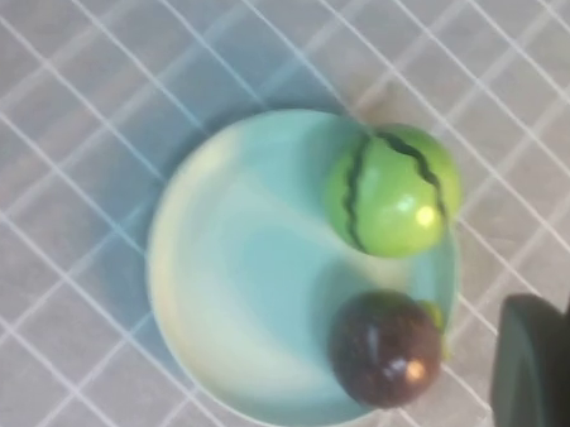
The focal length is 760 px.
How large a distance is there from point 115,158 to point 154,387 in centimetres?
12.6

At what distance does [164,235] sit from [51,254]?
2.36 inches

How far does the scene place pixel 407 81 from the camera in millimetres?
497

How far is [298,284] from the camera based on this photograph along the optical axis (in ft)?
1.419

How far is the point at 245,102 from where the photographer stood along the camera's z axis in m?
0.449

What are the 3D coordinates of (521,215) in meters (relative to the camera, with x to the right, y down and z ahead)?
(0.157, 0.001, 0.512)

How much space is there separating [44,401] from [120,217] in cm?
10.2

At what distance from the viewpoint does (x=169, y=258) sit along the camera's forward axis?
0.408 metres

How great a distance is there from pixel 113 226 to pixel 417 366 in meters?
0.178

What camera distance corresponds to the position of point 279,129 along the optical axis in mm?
439

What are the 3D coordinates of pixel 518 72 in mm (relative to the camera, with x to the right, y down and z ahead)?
(162, -98, 534)

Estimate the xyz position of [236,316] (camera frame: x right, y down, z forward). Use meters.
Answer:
(-0.026, 0.057, 0.416)

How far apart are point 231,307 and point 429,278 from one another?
124mm

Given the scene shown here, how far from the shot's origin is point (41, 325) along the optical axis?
0.389 meters

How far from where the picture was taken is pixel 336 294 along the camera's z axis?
0.439m

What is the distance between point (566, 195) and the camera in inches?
20.78

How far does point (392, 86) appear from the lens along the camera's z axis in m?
0.490

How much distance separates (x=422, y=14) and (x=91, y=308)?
0.292 meters
